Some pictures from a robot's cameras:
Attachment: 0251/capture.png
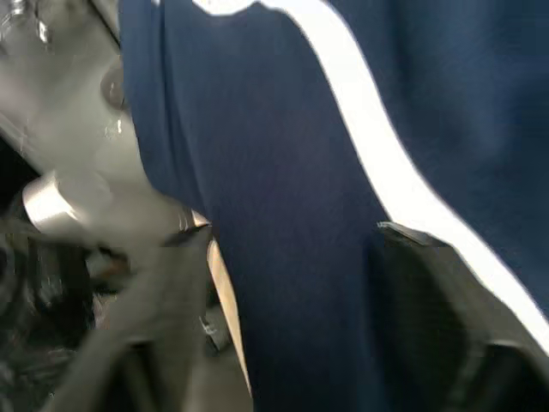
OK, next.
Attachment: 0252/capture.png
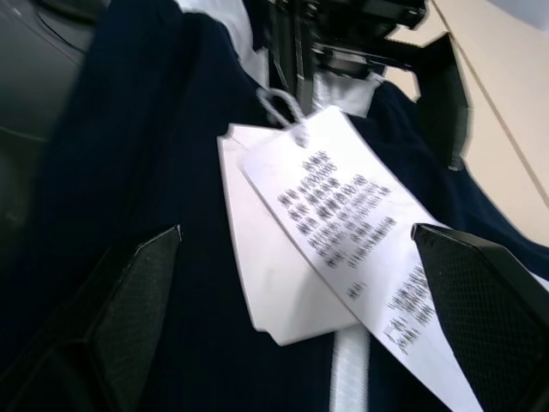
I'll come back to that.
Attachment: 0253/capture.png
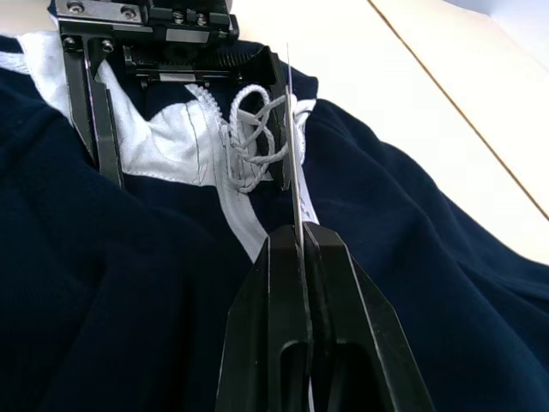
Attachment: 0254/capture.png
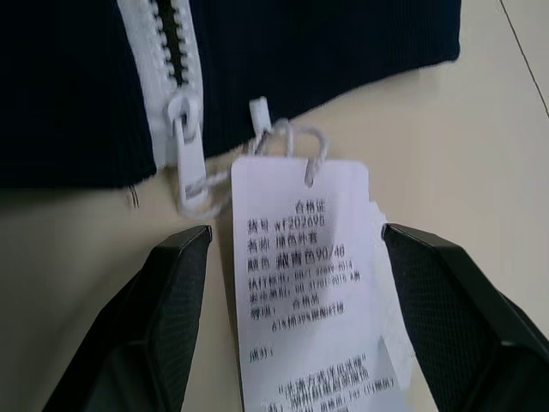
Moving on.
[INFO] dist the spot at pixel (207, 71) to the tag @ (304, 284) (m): 0.072
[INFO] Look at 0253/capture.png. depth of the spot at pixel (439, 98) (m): 0.344
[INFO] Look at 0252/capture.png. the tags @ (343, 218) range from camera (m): 0.117
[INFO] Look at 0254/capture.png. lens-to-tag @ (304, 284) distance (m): 0.111
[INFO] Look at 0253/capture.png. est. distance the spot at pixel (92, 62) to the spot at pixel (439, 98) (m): 0.325
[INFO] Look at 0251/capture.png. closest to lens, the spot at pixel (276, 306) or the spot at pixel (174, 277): spot at pixel (174, 277)
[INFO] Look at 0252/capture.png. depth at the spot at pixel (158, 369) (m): 0.083
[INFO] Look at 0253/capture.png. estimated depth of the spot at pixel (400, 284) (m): 0.143
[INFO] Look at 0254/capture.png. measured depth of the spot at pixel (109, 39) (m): 0.081
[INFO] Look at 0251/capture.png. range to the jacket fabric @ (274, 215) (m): 0.101
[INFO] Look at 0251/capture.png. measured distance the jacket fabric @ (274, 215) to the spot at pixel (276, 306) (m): 0.026
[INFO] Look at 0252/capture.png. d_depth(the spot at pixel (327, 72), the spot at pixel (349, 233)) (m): 0.074
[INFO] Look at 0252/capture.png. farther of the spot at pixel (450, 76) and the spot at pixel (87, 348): spot at pixel (450, 76)
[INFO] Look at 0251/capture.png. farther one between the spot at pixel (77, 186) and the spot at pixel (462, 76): spot at pixel (77, 186)
